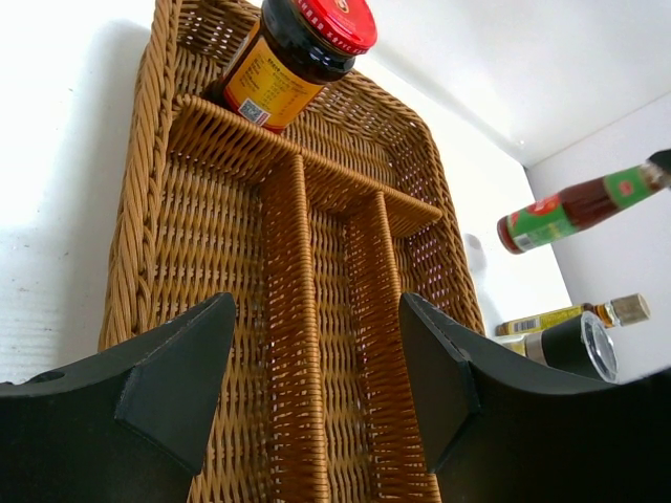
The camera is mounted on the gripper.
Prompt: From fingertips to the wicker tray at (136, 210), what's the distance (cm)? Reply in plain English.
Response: From the fingertips, the distance to the wicker tray at (136, 210) comes to 10.4 cm.

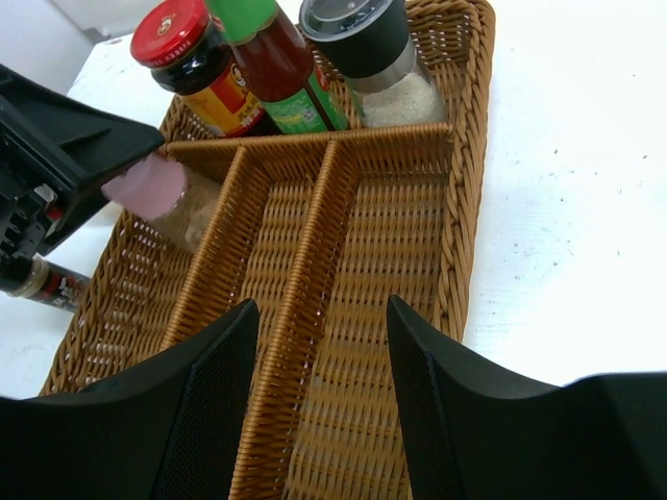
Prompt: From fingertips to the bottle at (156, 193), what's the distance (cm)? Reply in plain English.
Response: From the fingertips, the distance to the bottle at (156, 193) comes to 19.6 cm.

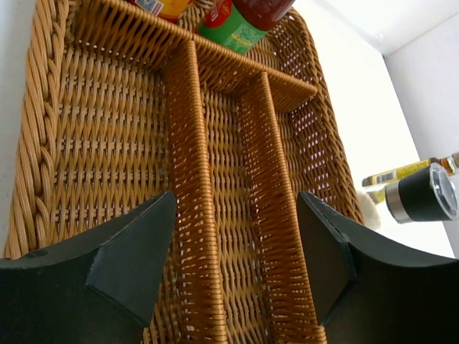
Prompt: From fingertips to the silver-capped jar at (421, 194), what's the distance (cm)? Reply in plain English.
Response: From the fingertips, the distance to the silver-capped jar at (421, 194) comes to 24.6 cm.

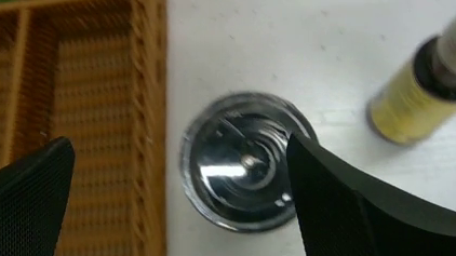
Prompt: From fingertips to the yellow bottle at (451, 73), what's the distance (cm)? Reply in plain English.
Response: From the fingertips, the distance to the yellow bottle at (451, 73) comes to 12.8 cm.

